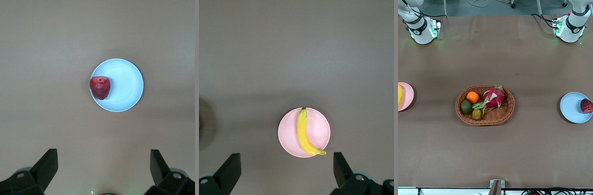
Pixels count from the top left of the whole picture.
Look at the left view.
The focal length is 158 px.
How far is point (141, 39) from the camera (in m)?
0.575
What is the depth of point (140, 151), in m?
0.654
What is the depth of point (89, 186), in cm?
69.9
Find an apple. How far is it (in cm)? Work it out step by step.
Position in the image: (100, 87)
Opposite edges: (100, 76), (100, 99)
Size in pixels = 99 - 76 = 23 px
Real size ~ 8.4 cm
Depth = focal length * real size / size in pixels = 158 * 8.4 / 23 = 57.7 cm
